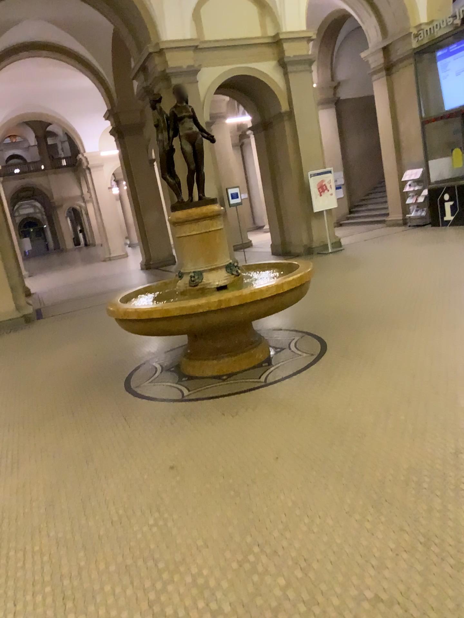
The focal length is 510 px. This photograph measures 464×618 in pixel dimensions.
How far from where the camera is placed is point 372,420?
10.5 feet

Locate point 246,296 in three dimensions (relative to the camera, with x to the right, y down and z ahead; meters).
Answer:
(0.12, -0.04, 4.07)

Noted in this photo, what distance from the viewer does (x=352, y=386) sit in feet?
12.4

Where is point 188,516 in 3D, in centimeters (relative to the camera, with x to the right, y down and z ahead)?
(-21, 106, 253)

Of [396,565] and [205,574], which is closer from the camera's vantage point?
[396,565]

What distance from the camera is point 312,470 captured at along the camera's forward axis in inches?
108

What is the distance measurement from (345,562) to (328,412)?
56.2 inches

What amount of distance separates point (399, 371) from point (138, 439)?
199 centimetres

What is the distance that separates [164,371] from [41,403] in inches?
45.0

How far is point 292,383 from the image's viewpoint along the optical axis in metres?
4.07

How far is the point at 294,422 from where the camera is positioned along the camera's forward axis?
3371 millimetres

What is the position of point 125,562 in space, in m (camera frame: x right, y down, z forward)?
(-0.47, 1.16, 2.28)

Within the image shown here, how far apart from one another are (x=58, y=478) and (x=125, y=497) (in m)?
0.63

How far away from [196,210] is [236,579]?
3170 millimetres

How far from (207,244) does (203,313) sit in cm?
90

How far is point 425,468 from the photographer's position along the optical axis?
2572 millimetres

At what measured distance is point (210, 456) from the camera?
3.11 m

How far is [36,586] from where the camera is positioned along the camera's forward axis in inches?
88.0

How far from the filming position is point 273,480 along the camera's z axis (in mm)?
2717
